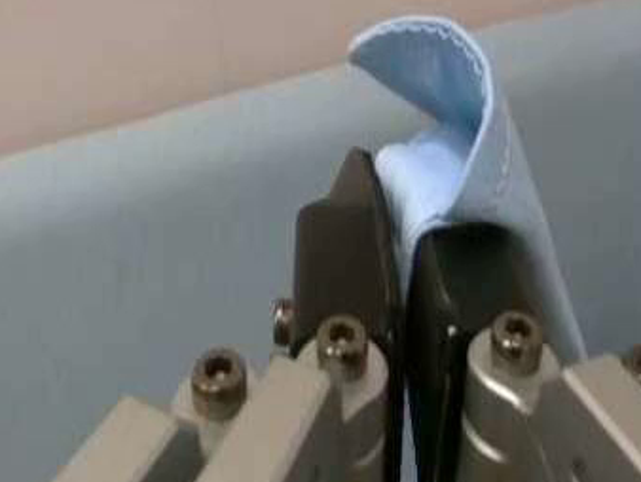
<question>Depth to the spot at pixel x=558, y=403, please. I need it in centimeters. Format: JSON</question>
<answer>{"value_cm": 7.9}</answer>
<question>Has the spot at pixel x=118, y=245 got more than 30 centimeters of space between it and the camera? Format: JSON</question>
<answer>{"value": true}</answer>
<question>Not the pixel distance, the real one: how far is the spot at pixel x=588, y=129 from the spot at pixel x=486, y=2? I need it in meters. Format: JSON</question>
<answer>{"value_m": 0.183}</answer>
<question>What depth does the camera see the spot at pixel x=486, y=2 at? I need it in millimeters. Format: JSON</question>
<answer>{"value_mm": 797}</answer>
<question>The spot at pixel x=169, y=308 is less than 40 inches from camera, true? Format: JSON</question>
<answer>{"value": true}</answer>
